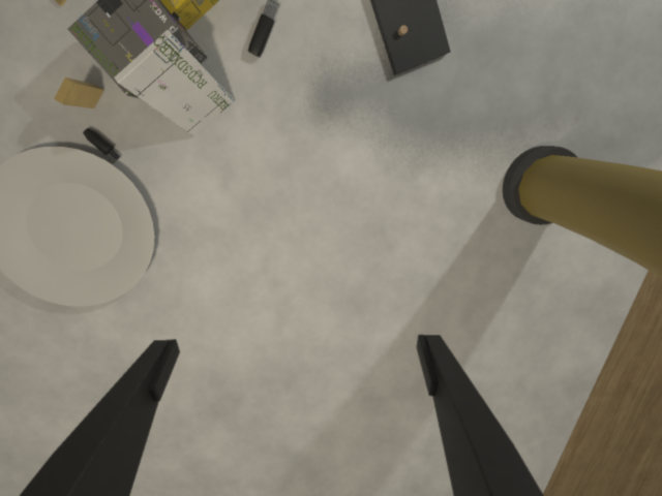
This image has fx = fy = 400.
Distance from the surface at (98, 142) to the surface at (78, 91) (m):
0.056
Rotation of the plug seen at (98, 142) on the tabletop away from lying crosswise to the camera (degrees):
45
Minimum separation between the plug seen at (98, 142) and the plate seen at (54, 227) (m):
0.008
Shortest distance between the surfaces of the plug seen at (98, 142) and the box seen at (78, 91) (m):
0.019
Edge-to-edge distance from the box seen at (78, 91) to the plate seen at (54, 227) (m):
0.042
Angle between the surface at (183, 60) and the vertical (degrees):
28
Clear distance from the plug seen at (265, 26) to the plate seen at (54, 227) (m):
0.177
